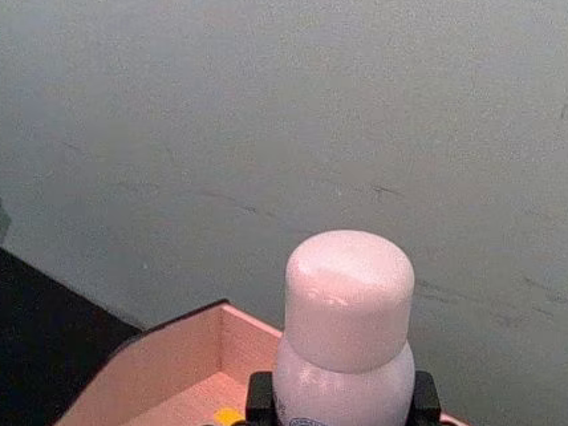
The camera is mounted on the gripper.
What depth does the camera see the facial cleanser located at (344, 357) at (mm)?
Approximately 127 mm.
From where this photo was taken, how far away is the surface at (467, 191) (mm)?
Somewhere near 319 mm.
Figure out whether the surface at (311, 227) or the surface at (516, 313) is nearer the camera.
The surface at (516, 313) is closer to the camera.
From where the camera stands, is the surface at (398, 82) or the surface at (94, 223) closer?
The surface at (398, 82) is closest.
